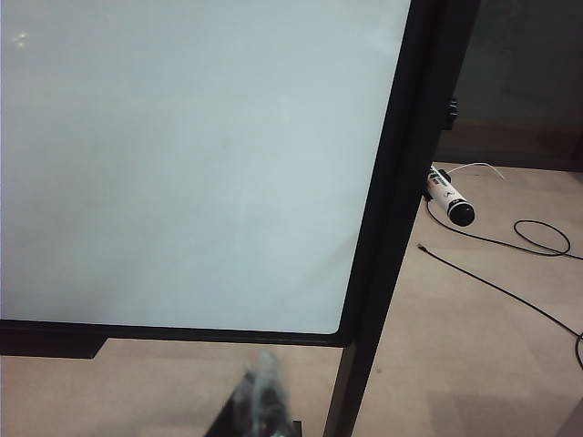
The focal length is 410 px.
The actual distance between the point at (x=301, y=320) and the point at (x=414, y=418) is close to 859 mm.
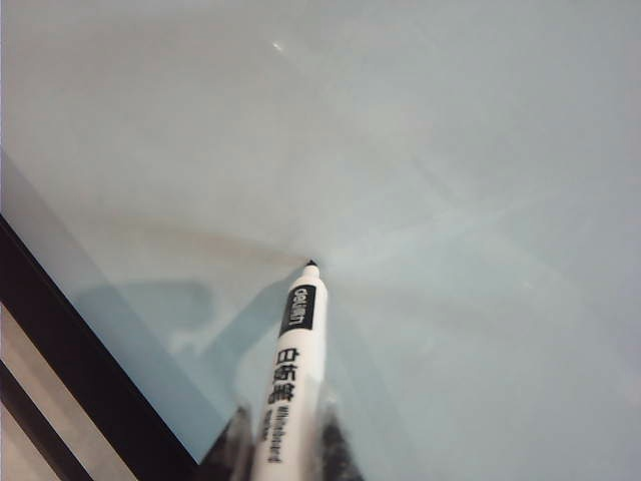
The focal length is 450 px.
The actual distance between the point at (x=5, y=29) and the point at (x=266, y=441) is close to 205 mm.
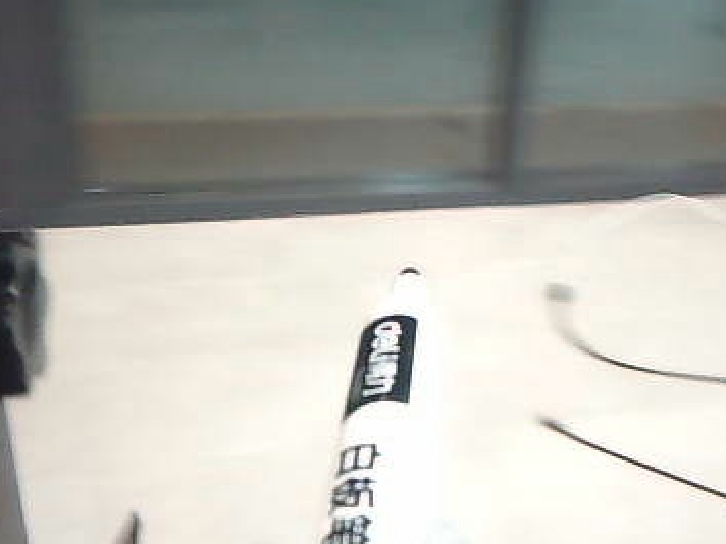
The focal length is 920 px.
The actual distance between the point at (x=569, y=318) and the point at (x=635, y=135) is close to 778 mm.
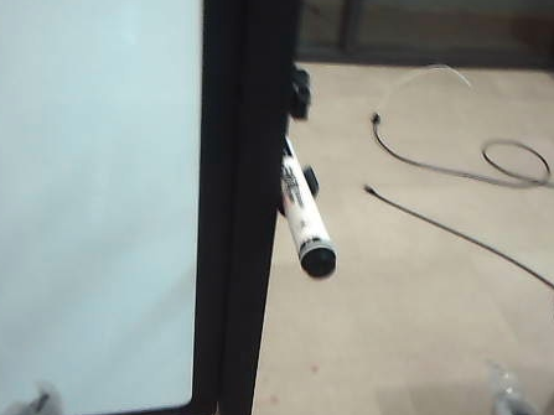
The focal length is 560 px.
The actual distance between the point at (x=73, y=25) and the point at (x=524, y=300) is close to 1459 mm.
